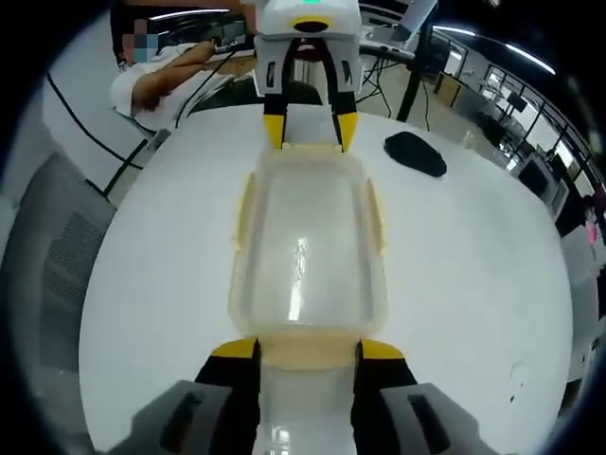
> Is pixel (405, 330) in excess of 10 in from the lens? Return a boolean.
False
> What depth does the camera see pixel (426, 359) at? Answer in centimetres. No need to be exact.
13
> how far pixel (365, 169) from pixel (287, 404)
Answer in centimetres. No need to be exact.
26
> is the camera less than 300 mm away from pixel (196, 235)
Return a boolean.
True
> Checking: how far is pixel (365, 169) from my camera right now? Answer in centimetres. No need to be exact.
23
